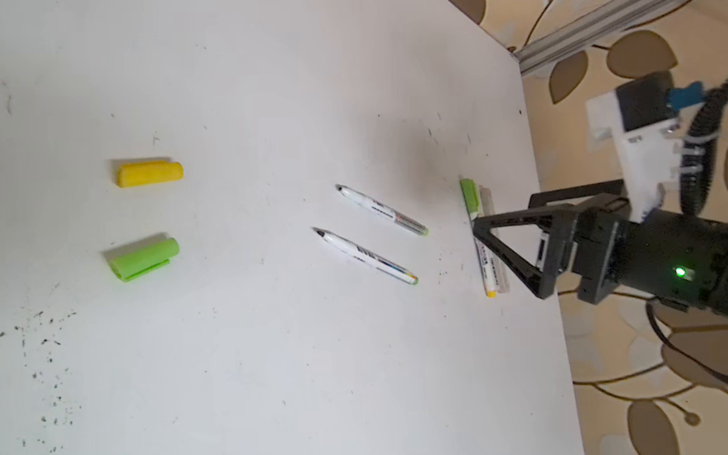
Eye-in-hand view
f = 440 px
Of the two, the spot at column 123, row 216 and the spot at column 598, row 346, the farther is the spot at column 598, row 346.
The camera sees the spot at column 647, row 423 at a depth of seven hundred thirteen millimetres.
The Euclidean distance from the spot at column 308, row 229 to the spot at column 598, row 346 measures six hundred ten millimetres.
The spot at column 118, row 165 sits two hundred fifty-three millimetres from the camera.
Measured from the camera, the spot at column 346, row 385 is three hundred fifty-eight millimetres away.
The image puts the spot at column 308, row 229 at a depth of three hundred sixty-five millimetres.
In camera coordinates, the spot at column 614, row 270 has a depth of three hundred forty-nine millimetres.
